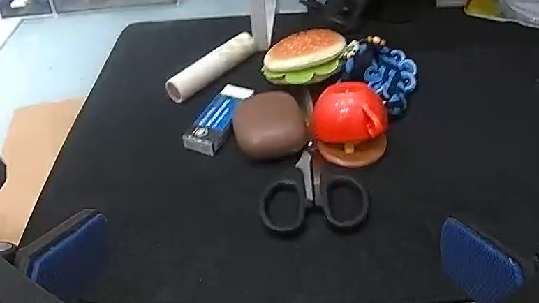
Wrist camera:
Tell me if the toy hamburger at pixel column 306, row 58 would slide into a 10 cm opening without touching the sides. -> yes
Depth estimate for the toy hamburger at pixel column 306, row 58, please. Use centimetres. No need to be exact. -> about 36 cm
